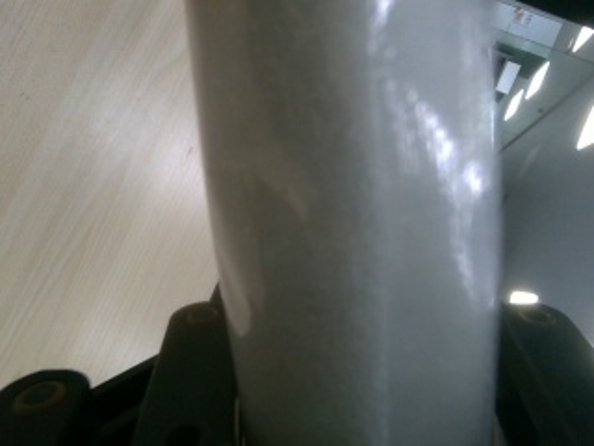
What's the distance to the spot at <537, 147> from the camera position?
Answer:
109.1 inches
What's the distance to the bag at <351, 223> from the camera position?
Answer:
2.2 inches
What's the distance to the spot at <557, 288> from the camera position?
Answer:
87.2 inches
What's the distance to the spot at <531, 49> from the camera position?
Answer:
112.5 inches
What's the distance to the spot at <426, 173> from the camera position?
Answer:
2.2 inches
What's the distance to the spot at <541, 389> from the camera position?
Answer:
2.3 inches
